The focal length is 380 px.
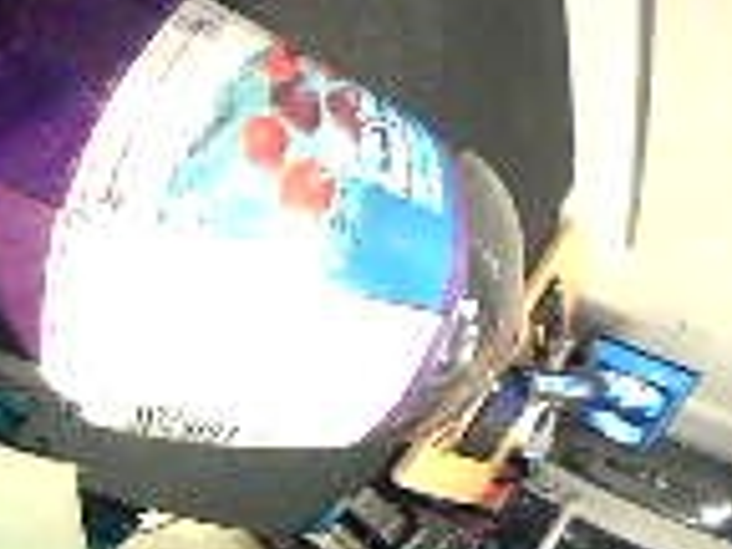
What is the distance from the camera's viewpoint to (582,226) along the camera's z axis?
0.933m

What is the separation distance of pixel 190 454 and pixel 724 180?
3.194 ft

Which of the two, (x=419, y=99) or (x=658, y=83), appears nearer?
(x=419, y=99)

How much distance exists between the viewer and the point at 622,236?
0.866m

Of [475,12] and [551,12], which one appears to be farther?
[551,12]

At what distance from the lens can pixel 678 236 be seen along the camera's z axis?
29.73 inches

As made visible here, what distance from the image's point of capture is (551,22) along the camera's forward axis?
51.8 centimetres

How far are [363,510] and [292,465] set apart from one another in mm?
1489

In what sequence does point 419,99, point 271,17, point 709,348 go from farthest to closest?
point 709,348 → point 419,99 → point 271,17

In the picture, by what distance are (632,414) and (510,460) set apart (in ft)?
1.697

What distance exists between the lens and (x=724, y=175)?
542mm

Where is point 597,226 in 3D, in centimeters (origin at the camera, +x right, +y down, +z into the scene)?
(60.4, -10.6, 89.1)

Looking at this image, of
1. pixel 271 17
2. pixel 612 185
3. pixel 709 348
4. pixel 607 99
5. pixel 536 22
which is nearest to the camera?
pixel 271 17

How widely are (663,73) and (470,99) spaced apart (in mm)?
419

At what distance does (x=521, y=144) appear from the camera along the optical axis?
578mm

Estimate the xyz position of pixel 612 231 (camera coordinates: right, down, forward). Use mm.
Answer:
(632, -87, 862)

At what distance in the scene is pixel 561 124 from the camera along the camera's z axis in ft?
2.172

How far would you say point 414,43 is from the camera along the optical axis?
360mm

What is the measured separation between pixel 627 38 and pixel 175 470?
0.883 metres

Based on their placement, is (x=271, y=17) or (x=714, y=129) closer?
(x=271, y=17)

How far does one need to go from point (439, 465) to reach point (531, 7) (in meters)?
0.971

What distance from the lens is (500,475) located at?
4.390 feet

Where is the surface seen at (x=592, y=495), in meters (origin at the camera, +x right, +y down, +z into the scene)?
(1.261, 1.461, 2.025)
